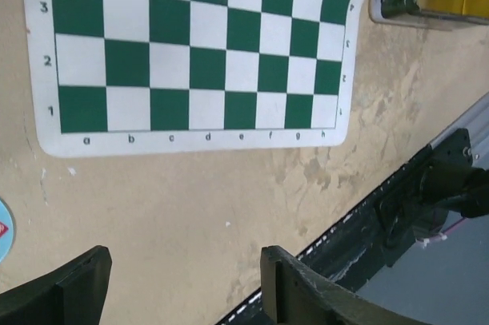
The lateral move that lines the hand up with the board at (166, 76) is 2.9 cm left.
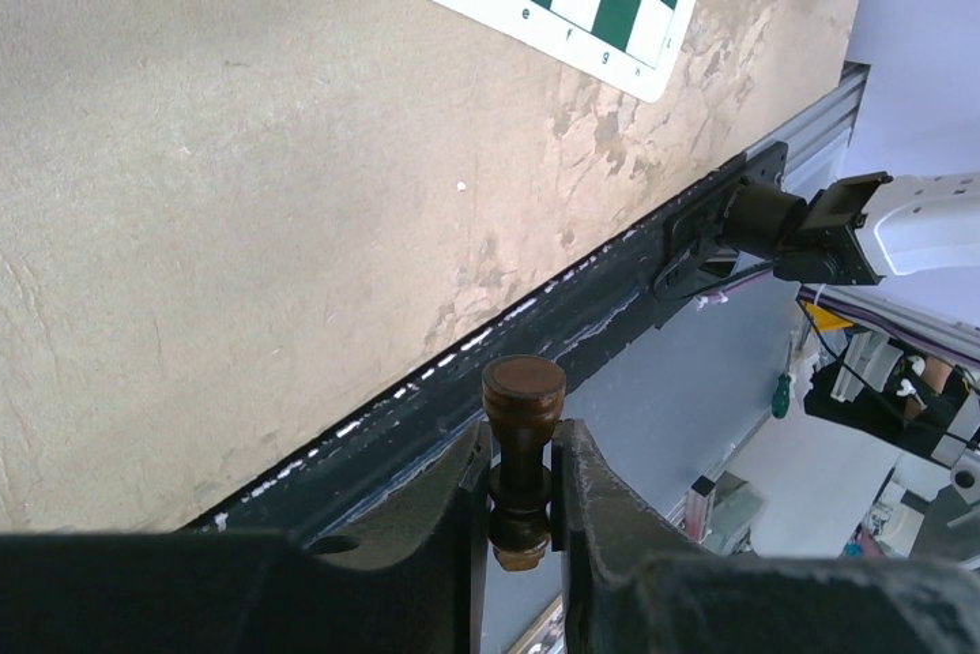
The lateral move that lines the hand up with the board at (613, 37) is 3.8 cm right.
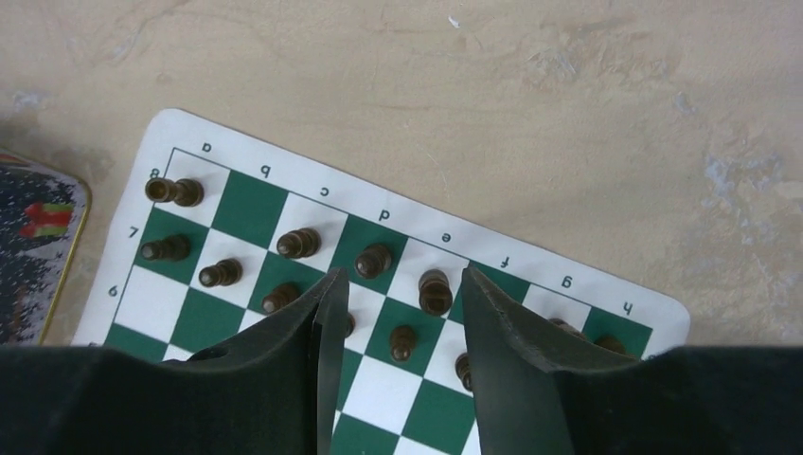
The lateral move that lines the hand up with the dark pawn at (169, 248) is 13.2 cm left.
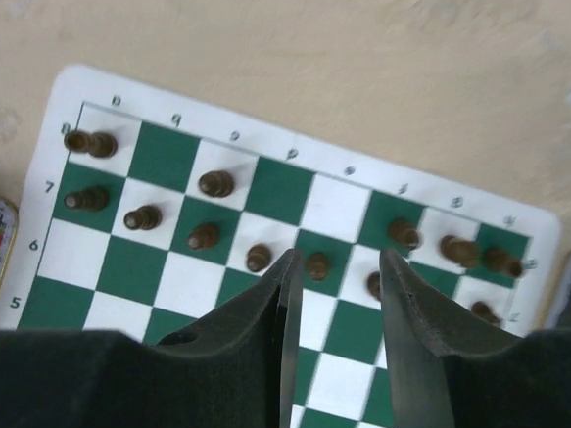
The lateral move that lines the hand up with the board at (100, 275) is 15.2 cm left.
